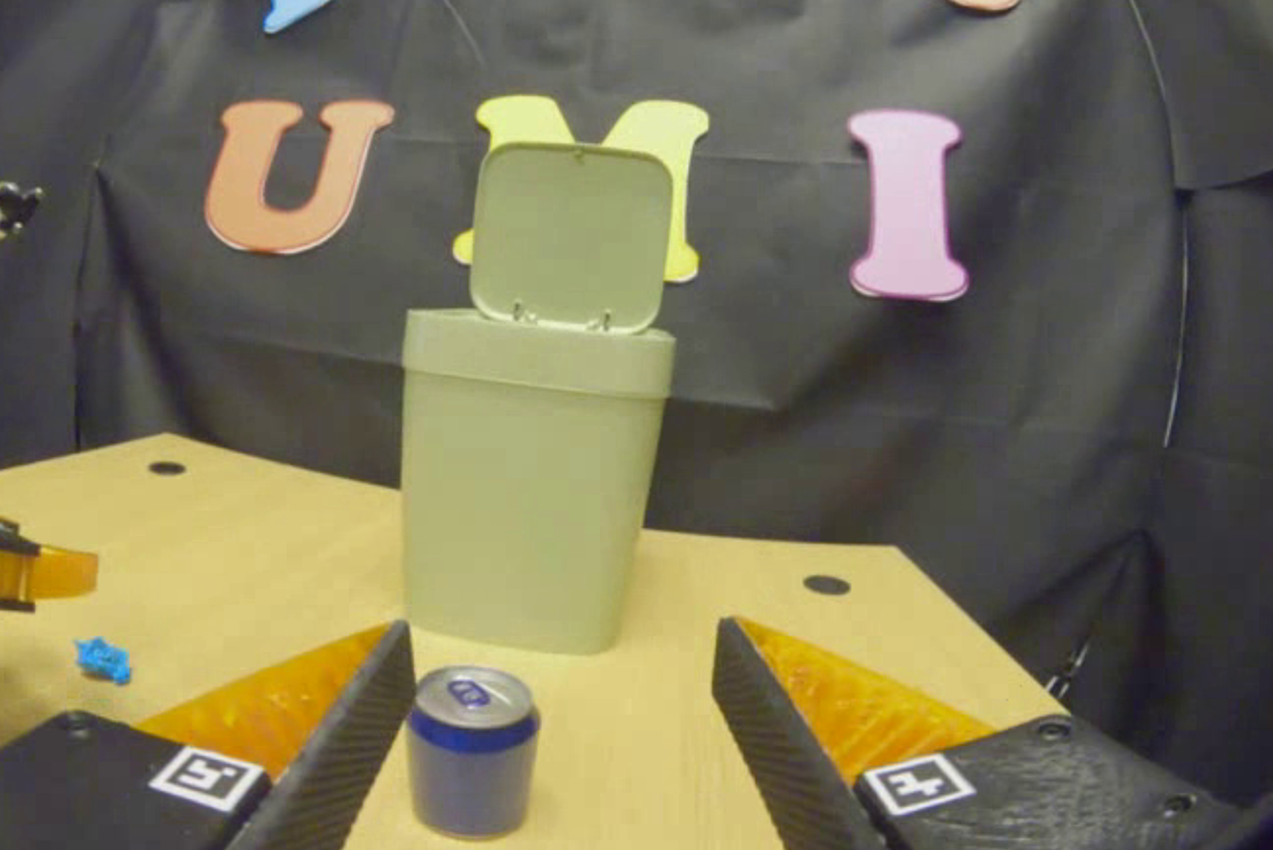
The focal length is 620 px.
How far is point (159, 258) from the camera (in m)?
0.859
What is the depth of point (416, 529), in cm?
45.4
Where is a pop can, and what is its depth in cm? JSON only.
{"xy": [467, 727], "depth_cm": 22.6}
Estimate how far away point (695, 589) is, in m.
0.607
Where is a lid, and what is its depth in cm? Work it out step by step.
Position in the image: (573, 203)
Edges: (475, 226), (668, 244)
Size in the image = sqrt((668 - 475)^2 + (244 - 226)^2) = 194 px
True size ≈ 19.0 cm
Depth = focal length * true size / size in the image = 620 * 19.0 / 194 = 60.7 cm
